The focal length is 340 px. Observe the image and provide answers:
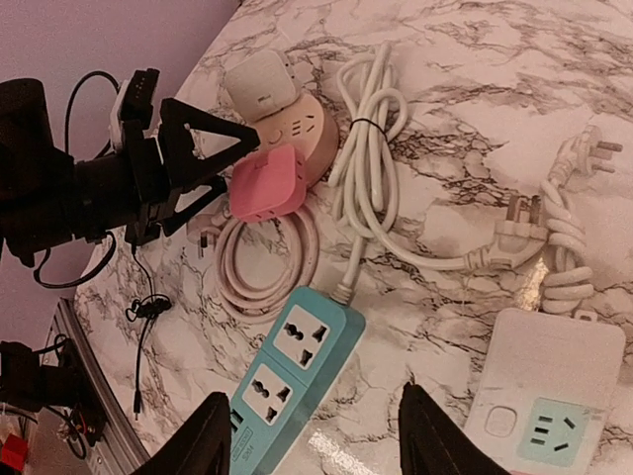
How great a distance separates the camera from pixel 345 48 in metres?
0.337

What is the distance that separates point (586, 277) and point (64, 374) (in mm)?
593

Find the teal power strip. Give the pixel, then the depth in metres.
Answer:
(292, 371), 0.214 metres

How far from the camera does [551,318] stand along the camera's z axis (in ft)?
0.475

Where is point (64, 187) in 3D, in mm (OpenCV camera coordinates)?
(-169, -33, 194)

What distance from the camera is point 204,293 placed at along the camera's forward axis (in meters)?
0.325

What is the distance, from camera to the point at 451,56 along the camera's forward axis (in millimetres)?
262

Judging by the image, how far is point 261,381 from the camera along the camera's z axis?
0.224 meters

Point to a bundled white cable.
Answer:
(371, 129)

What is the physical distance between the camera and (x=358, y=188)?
0.239 metres

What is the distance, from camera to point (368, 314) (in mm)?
233

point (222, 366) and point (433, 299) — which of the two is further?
point (222, 366)

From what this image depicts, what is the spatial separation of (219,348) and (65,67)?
521mm

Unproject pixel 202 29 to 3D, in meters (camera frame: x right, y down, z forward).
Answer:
(-0.215, -0.416, 0.584)

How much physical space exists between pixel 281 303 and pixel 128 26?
22.18 inches

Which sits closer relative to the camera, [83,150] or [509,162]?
[509,162]

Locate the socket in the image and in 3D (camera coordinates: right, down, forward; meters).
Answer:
(302, 129), at (-0.005, -0.091, 0.286)

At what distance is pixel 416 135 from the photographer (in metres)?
0.258

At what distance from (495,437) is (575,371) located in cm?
5.4

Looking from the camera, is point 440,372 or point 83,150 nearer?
point 440,372
